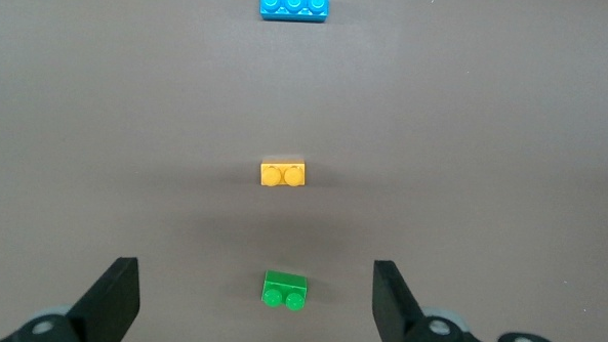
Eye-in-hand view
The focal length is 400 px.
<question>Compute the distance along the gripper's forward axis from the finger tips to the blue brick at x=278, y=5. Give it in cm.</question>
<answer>About 39.6 cm.</answer>
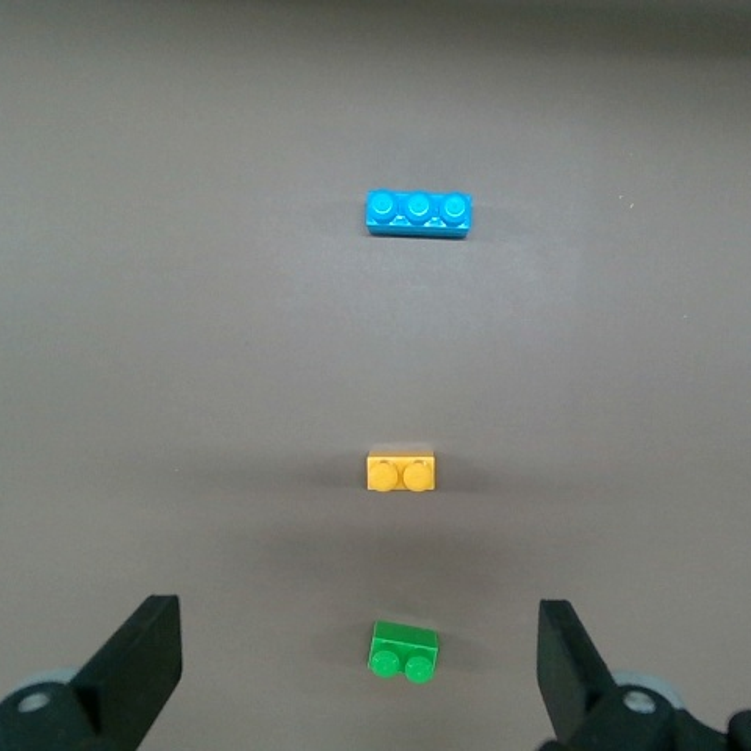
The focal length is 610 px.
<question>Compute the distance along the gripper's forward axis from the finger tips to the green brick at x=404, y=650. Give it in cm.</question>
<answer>About 38.3 cm.</answer>
